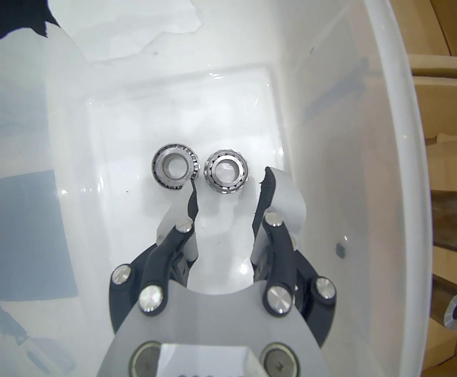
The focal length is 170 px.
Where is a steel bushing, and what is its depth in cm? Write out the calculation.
Position in the image: (226, 170)
Opposite edges: (209, 185), (242, 157)
Size in the image = √((242 − 209)² + (185 − 157)²) = 43 px
Real size ≈ 3.6 cm
Depth = focal length × real size / size in the image = 170 × 3.6 / 43 = 14.2 cm
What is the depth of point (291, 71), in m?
0.124
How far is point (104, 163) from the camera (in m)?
0.148
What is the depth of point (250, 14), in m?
0.148
